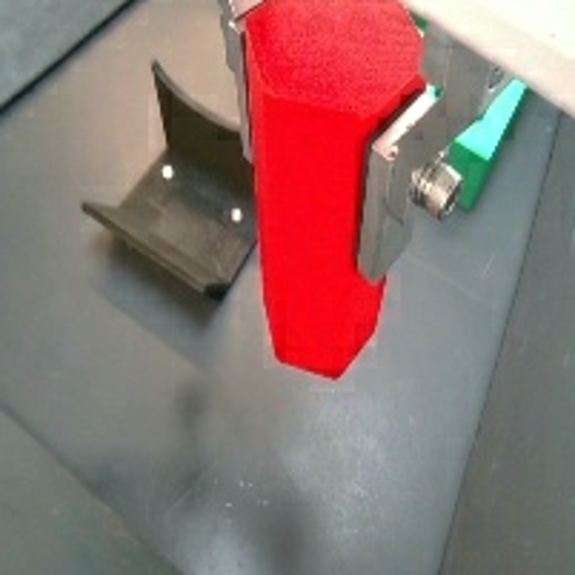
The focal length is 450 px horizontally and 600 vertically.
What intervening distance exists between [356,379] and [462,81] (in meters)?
0.258

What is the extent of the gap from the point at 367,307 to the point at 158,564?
186 millimetres

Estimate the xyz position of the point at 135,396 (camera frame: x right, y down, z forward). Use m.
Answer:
(-0.110, 0.059, 0.328)

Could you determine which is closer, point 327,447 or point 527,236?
point 327,447

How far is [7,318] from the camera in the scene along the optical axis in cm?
35.4

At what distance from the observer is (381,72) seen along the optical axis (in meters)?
0.116

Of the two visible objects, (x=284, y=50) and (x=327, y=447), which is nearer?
(x=284, y=50)

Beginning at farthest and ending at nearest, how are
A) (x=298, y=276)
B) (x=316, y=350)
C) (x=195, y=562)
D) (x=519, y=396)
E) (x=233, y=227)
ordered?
1. (x=233, y=227)
2. (x=519, y=396)
3. (x=195, y=562)
4. (x=316, y=350)
5. (x=298, y=276)

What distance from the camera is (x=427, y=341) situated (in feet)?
1.147

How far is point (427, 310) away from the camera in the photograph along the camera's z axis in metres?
0.363

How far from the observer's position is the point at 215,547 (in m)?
0.285

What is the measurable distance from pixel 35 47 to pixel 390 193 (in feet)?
1.643

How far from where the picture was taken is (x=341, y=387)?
1.091 feet

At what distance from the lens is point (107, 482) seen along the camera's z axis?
0.987ft

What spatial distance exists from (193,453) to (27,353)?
0.472 ft

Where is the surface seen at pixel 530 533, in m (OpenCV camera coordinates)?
(0.136, 0.103, 0.245)

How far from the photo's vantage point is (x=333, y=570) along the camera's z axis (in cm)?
27.9

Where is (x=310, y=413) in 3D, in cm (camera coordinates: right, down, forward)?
(1.7, 6.8, 32.4)

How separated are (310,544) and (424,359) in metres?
0.136

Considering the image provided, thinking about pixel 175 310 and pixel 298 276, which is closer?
pixel 298 276

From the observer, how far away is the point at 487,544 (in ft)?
0.850

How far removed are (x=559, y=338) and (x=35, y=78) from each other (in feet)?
1.726

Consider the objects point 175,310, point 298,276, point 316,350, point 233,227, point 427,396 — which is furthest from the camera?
point 233,227
